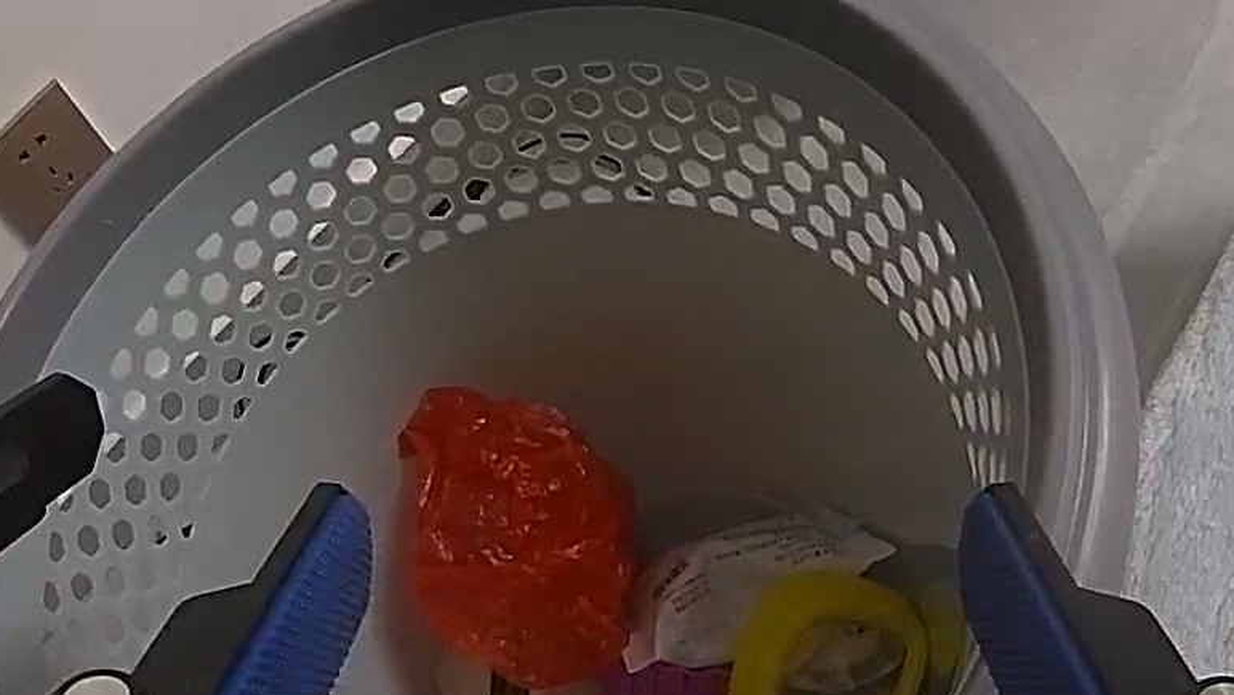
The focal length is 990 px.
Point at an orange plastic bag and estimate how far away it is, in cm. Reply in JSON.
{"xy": [520, 527], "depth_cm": 31.1}
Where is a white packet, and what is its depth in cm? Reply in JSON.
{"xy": [700, 593], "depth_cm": 34.5}
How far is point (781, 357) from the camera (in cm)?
30.4
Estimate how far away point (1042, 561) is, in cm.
9.6
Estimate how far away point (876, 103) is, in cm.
20.7
